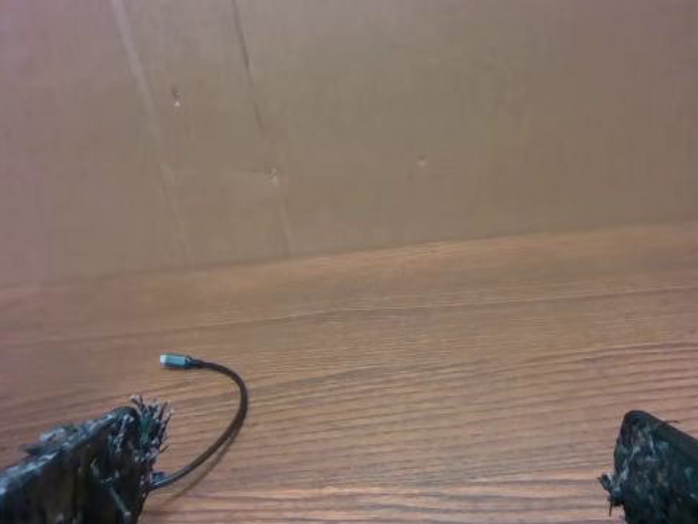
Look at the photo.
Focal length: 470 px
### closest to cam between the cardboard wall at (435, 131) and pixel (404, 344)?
pixel (404, 344)

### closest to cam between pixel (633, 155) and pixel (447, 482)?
pixel (447, 482)

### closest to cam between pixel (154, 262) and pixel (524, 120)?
pixel (524, 120)

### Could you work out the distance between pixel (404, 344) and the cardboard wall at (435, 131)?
275 mm

